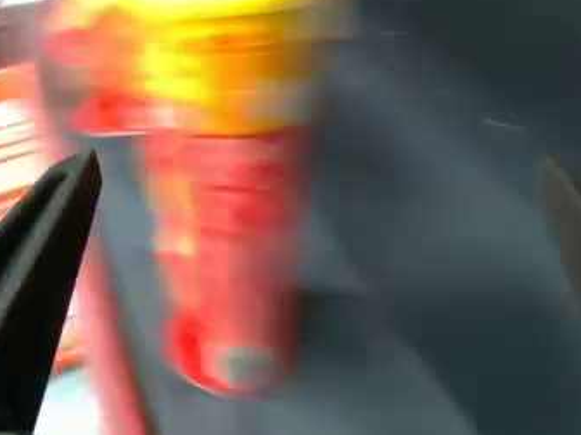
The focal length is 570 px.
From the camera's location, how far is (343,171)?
0.442 metres

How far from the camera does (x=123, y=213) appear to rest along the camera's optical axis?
39.6 centimetres

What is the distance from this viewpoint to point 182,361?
0.299 meters

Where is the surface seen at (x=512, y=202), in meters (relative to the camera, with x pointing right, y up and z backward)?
(0.161, 0.011, -0.415)

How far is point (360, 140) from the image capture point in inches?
18.62

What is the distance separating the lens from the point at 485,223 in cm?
40.2

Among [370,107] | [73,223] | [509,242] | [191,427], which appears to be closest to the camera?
[73,223]

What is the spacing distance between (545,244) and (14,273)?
1.219ft

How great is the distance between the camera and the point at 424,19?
50.3 cm

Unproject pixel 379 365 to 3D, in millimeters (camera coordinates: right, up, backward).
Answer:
(49, -82, -320)

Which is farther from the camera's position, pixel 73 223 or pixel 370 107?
pixel 370 107

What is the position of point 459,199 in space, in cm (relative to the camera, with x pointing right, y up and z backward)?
(12.4, 1.3, -42.0)

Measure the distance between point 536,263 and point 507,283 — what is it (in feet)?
0.100

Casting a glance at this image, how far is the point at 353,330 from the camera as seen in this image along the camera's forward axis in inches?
13.25

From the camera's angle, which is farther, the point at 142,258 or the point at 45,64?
the point at 45,64

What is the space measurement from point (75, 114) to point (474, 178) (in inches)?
13.26

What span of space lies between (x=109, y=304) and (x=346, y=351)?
0.144m

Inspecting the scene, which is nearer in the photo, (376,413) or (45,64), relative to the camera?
(376,413)

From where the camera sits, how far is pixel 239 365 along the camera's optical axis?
287 mm

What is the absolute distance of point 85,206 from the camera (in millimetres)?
113

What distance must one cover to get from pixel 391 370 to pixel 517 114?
0.790 feet

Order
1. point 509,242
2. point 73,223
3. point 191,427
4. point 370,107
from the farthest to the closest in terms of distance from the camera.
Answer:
1. point 370,107
2. point 509,242
3. point 191,427
4. point 73,223
